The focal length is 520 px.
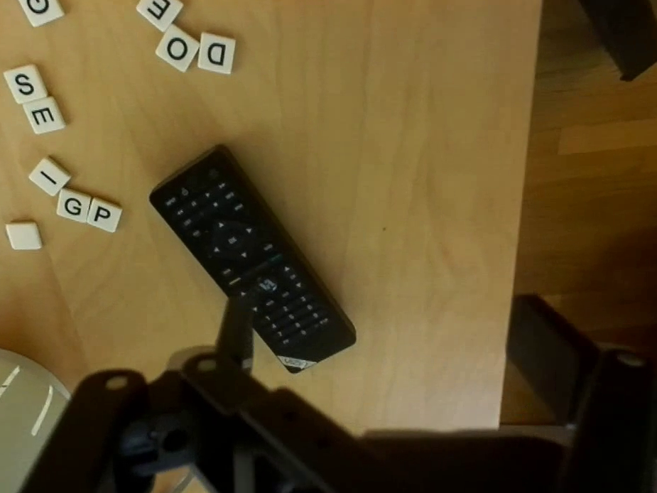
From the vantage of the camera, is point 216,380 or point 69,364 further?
point 69,364

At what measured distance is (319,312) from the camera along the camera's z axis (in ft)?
1.13

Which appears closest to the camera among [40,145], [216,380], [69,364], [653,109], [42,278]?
[216,380]

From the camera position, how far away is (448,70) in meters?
0.30

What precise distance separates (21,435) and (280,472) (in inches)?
10.57

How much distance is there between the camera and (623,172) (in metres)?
1.19

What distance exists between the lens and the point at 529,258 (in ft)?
4.17

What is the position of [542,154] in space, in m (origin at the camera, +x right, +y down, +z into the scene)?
(0.453, -0.196, 1.157)

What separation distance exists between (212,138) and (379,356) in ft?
0.65

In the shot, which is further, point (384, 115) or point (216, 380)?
point (384, 115)

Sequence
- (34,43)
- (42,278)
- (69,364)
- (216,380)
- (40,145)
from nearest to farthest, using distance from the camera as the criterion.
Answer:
(216,380)
(34,43)
(40,145)
(42,278)
(69,364)

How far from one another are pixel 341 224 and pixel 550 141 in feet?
3.12

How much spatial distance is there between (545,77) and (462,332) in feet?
2.88

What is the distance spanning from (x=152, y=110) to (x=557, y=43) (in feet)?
3.24

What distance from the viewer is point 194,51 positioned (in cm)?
28.5

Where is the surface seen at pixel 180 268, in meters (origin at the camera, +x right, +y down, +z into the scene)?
(-0.101, 0.015, 0.346)

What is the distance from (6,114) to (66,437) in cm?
27.5

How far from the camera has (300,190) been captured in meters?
0.33

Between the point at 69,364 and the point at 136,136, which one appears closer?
the point at 136,136

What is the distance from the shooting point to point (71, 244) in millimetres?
334

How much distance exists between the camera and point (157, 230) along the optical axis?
1.093ft

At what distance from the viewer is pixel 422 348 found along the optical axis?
38.5 cm

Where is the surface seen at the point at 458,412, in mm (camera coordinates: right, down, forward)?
(100, 129, 413)
